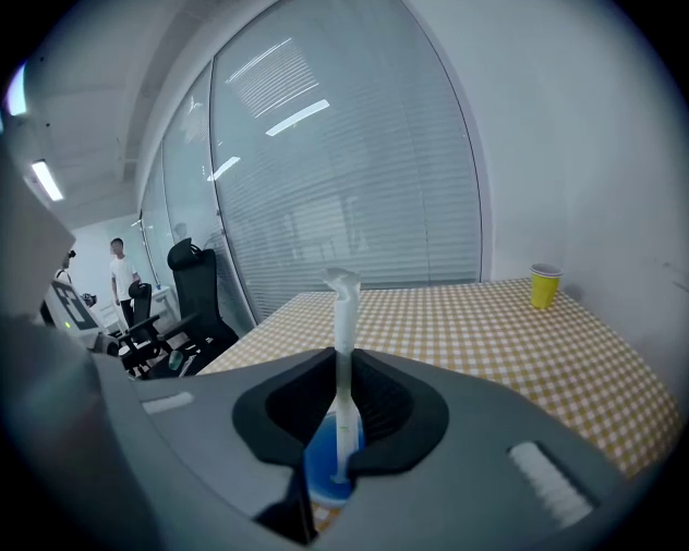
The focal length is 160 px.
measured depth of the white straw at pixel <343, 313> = 10.7 cm
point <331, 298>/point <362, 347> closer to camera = point <362, 347>
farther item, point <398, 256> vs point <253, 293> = point <253, 293>
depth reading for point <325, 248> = 56.5 cm
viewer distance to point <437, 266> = 44.5 cm
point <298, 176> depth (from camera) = 50.4 cm
